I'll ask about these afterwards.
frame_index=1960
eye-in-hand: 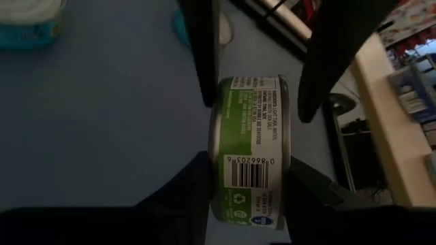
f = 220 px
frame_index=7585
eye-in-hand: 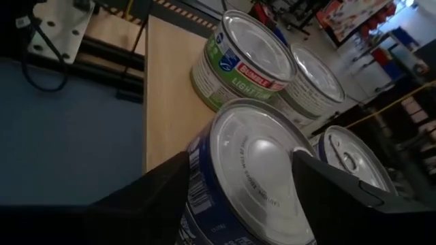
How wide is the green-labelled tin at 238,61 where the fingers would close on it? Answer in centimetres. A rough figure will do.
8 cm
